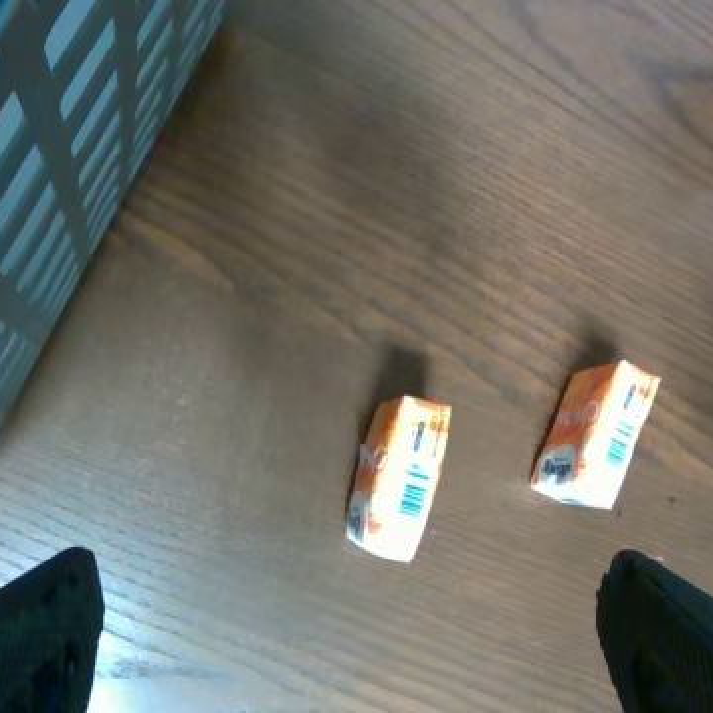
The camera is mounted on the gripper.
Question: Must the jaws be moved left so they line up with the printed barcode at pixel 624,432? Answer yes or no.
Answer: No.

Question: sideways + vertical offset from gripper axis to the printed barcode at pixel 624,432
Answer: Right 14.4 centimetres, down 10.8 centimetres.

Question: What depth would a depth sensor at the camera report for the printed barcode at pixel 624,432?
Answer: 33.0 centimetres.

